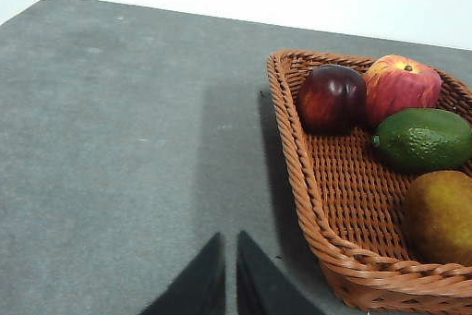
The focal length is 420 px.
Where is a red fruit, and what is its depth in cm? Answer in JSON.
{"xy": [403, 86], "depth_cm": 37.0}
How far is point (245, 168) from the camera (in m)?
0.352
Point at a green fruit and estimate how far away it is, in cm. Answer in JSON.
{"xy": [424, 139], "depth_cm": 33.3}
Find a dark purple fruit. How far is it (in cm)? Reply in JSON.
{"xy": [332, 100], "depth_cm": 36.7}
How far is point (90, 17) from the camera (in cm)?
62.2
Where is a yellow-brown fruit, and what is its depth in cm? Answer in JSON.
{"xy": [457, 218], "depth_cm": 25.3}
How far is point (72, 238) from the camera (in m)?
0.264
